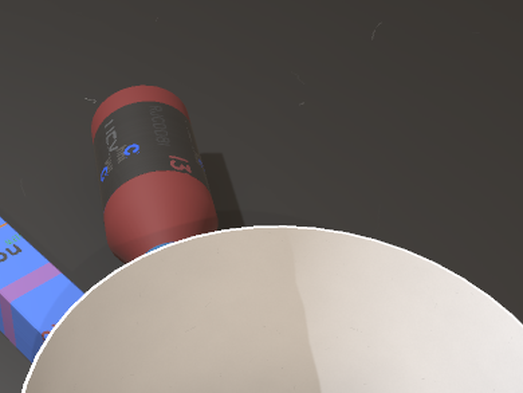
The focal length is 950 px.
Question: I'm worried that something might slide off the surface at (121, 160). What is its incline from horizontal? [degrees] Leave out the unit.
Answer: 37

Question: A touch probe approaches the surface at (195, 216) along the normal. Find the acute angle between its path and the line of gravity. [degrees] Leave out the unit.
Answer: 50

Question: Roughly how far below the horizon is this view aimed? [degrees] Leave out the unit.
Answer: 40

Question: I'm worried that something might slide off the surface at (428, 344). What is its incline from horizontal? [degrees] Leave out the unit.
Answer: 81

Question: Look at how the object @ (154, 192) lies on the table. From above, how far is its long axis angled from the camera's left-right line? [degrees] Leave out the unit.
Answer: 77

